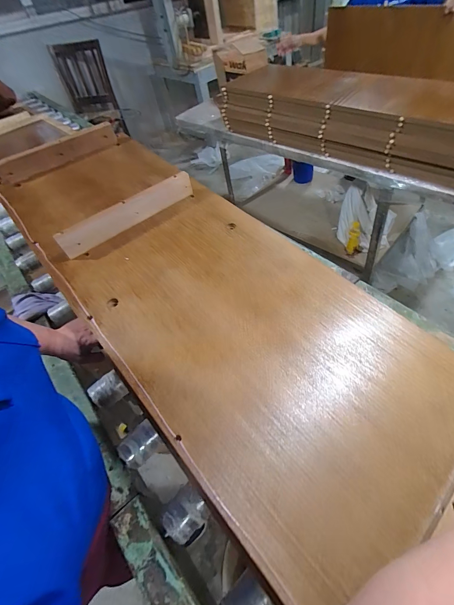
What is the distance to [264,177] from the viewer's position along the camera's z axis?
228.5cm

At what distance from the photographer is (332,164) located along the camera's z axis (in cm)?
111.8

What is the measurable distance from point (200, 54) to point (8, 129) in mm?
1356

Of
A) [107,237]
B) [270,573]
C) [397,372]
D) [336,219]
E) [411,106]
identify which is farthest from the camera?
[336,219]

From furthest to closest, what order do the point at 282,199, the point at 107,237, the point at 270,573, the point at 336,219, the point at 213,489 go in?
the point at 282,199 → the point at 336,219 → the point at 107,237 → the point at 213,489 → the point at 270,573

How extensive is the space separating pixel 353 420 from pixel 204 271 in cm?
35.9

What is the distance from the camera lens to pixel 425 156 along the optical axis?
0.881 meters

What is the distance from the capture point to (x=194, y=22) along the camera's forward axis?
2026mm

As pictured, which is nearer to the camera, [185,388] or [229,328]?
[185,388]

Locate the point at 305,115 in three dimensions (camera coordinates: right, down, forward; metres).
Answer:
(0.315, -0.737, 1.085)

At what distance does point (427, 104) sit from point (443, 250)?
0.972 meters

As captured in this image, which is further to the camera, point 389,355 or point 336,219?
point 336,219

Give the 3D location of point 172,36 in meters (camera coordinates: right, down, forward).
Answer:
(-0.369, -1.895, 2.021)

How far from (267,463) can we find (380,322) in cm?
28.5

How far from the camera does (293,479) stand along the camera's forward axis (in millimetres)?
382

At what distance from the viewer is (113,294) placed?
58.0 centimetres

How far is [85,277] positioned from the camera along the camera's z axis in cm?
61.3

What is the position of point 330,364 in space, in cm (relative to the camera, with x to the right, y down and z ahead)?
(16.5, 9.5, 45.3)

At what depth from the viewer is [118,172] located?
82.2cm

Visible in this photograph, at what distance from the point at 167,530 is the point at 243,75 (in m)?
1.717

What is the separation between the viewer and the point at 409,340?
0.455 metres

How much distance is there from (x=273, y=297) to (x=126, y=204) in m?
0.371

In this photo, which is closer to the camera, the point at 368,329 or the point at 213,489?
the point at 213,489
